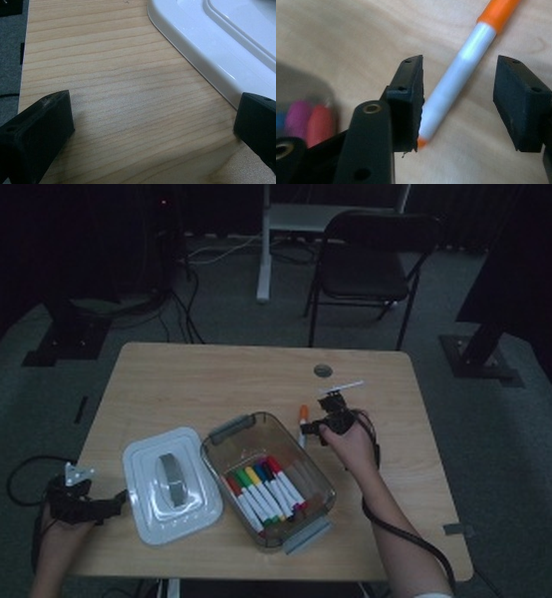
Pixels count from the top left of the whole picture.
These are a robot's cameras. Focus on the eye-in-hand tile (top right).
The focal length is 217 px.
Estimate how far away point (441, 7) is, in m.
0.167
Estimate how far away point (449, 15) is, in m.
0.163
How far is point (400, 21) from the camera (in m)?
0.175
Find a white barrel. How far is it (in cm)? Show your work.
Location: (475, 51)
Endpoints: (444, 75), (462, 86)
Size in pixels = √((462 − 444)² + (86 − 75)²) = 21 px
Actual size ≈ 1.4 cm
Depth = focal length × actual size / size in pixels = 217 × 1.4 / 21 = 14.5 cm
